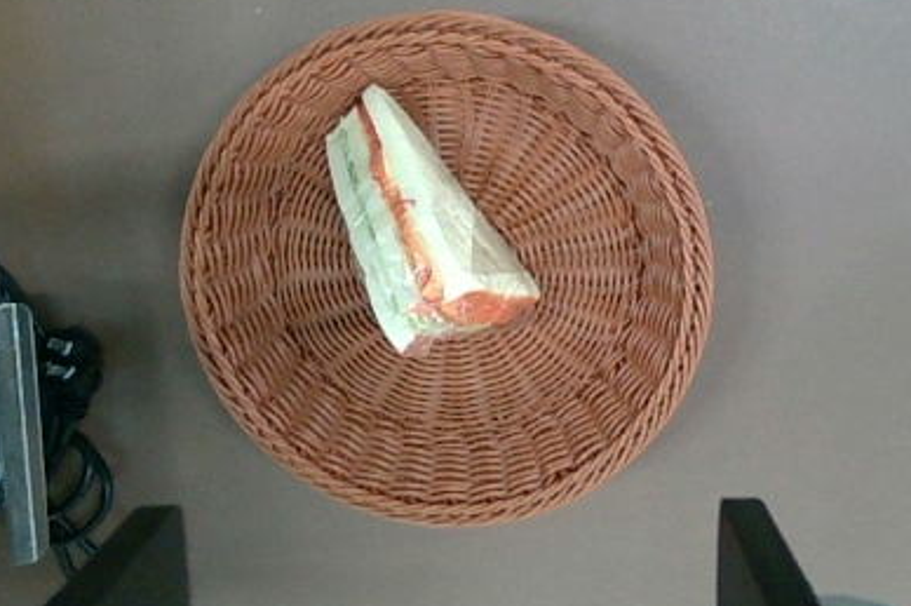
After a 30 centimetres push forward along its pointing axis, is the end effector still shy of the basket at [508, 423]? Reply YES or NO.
YES
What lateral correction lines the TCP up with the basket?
left: 3.0 centimetres
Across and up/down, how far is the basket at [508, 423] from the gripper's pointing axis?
left: 3.0 centimetres; down: 14.8 centimetres
